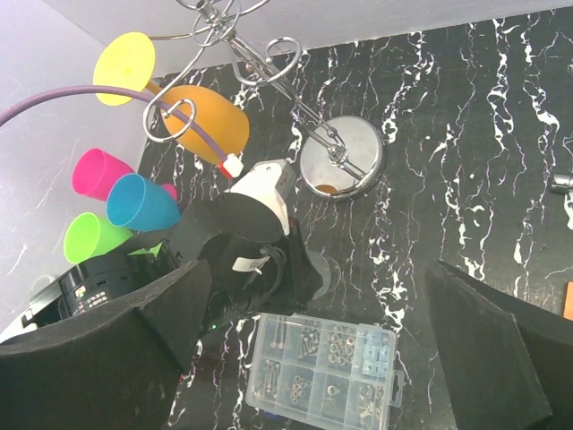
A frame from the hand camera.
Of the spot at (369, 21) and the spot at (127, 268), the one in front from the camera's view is the spot at (127, 268).
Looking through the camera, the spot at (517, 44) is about 54 centimetres away.
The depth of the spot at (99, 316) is 10 centimetres.
